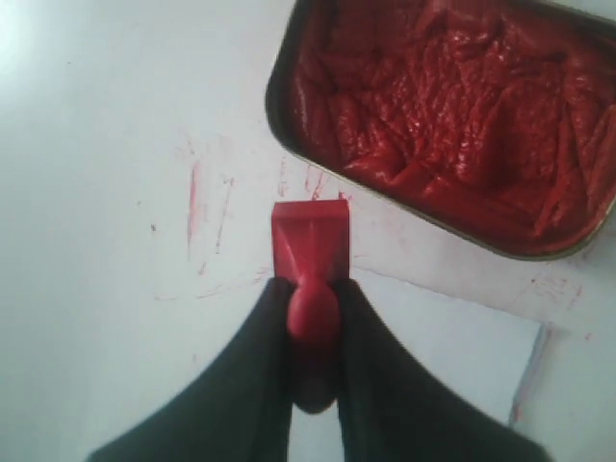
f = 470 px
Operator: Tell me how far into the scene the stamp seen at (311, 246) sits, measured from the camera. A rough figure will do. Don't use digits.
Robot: eleven centimetres
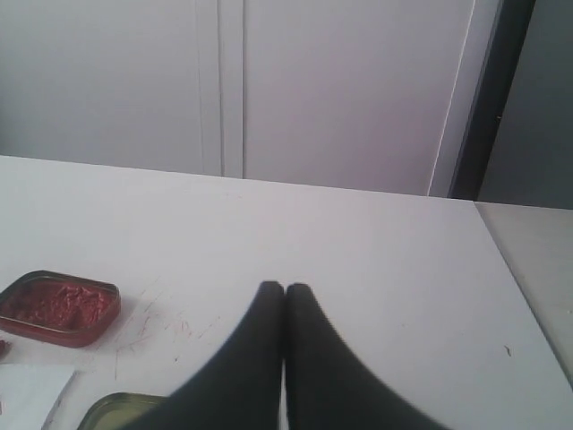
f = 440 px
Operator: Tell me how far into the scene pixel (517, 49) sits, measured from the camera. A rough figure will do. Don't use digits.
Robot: ninety-nine centimetres
